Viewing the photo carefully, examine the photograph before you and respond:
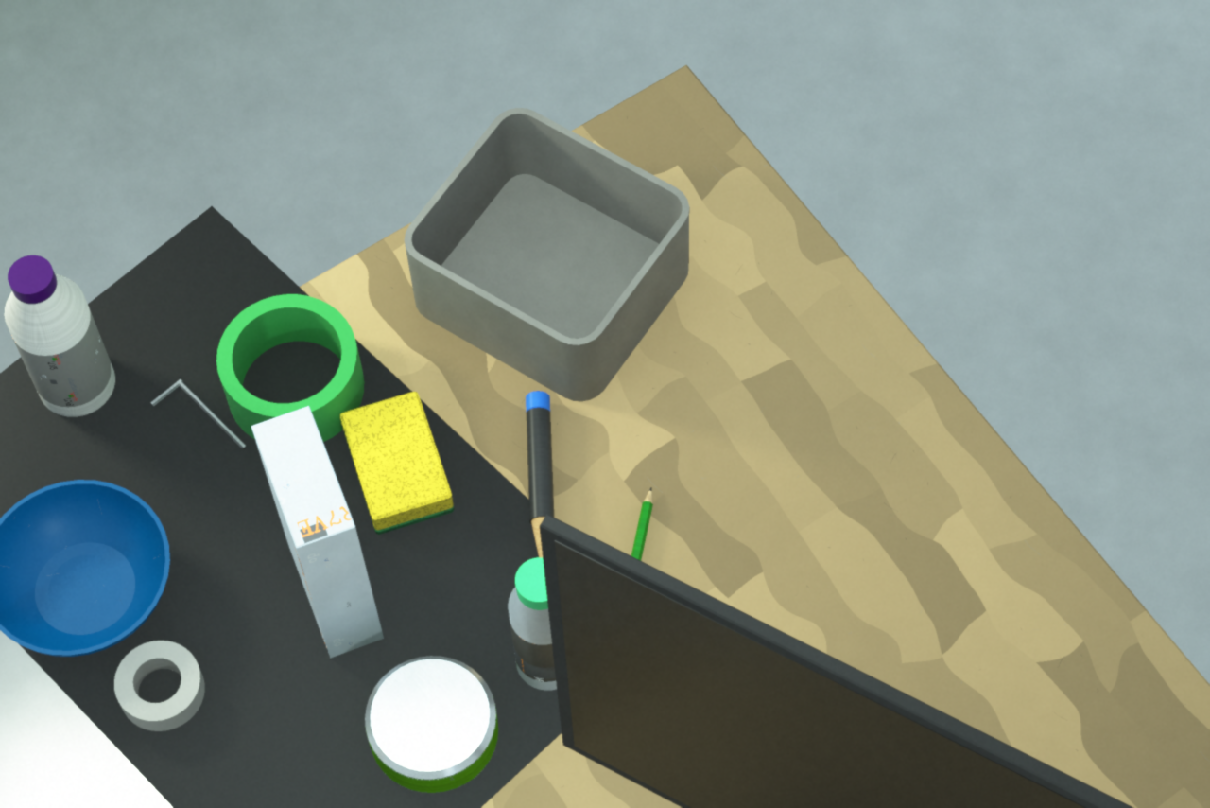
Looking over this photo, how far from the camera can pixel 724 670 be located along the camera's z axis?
4.475 feet

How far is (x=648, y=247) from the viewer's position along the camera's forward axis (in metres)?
1.877

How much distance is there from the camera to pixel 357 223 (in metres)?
2.638

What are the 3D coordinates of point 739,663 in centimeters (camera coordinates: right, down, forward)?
(7.0, 13.4, 134.5)

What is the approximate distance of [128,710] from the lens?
1702mm

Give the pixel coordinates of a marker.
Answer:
[539,461]

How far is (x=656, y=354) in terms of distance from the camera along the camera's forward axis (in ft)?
6.035

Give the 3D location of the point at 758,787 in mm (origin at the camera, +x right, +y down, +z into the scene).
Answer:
(88, 220, 1489)

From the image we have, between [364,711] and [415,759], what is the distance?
7.0 centimetres

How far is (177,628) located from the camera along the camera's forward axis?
68.87 inches

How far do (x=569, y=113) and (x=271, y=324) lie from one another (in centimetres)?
92.8

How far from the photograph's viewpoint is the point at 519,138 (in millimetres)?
1868

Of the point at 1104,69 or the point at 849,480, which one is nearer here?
the point at 849,480

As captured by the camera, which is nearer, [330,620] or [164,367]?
[330,620]

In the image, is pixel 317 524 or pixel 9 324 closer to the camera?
pixel 317 524

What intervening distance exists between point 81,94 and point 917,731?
1.664 metres

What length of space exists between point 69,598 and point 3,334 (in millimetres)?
887

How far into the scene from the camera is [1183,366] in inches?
99.97

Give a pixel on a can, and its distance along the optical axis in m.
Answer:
(432, 724), 1.676 m
